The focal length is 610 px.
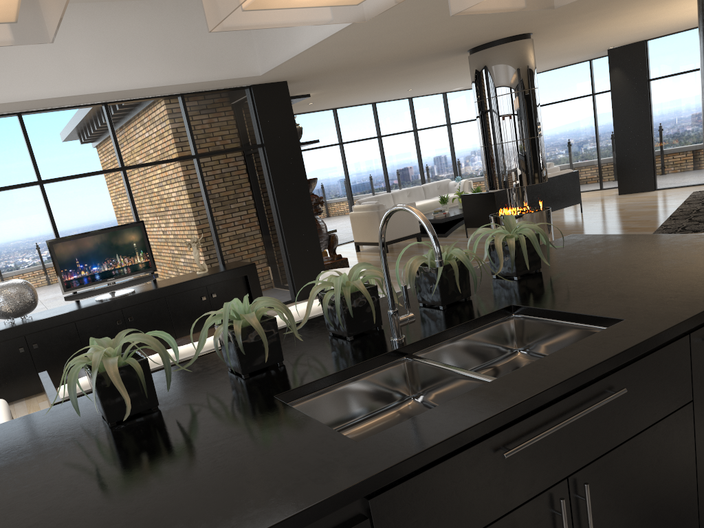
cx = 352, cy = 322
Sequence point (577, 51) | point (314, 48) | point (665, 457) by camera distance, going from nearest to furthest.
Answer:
point (665, 457)
point (314, 48)
point (577, 51)

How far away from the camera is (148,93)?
653 centimetres

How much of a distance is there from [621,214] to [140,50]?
7.52m

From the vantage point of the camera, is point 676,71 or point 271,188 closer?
point 271,188

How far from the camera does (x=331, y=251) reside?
351 inches

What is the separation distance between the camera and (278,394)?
161 centimetres

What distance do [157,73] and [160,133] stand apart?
0.83 m

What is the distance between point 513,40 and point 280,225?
3.72 m

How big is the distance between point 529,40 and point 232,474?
25.6 feet

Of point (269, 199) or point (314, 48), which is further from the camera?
point (269, 199)

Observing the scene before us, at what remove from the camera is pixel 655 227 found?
8.30 m

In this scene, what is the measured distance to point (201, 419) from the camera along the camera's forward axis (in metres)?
1.55

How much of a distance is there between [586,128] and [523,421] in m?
13.6

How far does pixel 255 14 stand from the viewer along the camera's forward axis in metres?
1.77

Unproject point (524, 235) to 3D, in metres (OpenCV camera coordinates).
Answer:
(0.70, -0.35, 2.44)

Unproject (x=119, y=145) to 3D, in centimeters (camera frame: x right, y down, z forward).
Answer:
(-259, -196, 674)

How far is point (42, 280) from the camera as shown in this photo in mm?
6508

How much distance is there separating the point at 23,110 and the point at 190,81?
1.70m

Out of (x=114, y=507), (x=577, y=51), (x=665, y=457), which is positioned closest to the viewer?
(x=114, y=507)

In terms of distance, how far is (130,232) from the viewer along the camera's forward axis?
6.45 meters

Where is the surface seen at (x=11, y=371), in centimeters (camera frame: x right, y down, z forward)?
(-328, 48, 584)

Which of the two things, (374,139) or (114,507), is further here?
(374,139)

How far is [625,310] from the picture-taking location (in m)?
1.74
